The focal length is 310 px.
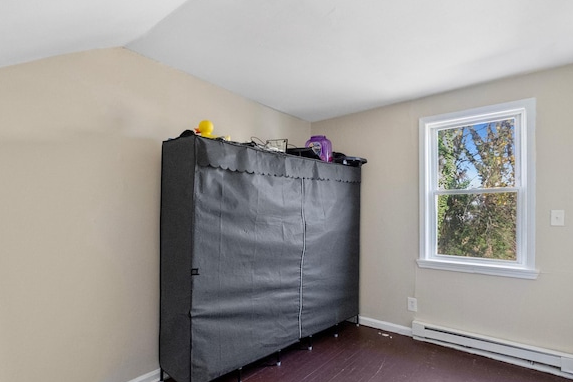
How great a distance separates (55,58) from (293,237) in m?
1.92

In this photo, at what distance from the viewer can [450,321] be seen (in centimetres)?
272

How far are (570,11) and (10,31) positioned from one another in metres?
2.63

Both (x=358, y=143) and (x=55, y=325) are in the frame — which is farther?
(x=358, y=143)

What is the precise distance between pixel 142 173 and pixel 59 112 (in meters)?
0.56

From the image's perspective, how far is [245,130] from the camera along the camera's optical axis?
116 inches

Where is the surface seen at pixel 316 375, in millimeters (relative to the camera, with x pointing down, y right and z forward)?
(1373, 224, 2293)

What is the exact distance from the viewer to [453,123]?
2.86m

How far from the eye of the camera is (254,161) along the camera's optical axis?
2267mm

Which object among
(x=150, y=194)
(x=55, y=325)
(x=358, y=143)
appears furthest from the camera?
(x=358, y=143)

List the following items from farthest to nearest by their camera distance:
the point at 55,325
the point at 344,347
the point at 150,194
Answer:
the point at 344,347, the point at 150,194, the point at 55,325

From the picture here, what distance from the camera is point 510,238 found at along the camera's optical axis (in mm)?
2534

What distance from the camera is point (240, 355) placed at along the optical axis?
2161 millimetres

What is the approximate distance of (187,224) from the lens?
1.98m

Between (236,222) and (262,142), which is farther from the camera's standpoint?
(262,142)

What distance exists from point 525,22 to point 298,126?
224cm

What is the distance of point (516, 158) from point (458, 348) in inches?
66.0

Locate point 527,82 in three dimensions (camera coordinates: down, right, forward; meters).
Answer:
(-0.85, 1.90, 2.43)

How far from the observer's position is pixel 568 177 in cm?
223

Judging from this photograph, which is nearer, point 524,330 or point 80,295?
point 80,295

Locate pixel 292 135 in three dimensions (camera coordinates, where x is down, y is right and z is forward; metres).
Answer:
(-0.62, 0.07, 3.53)

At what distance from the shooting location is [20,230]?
1.68 m

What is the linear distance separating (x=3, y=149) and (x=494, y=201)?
3.38 meters
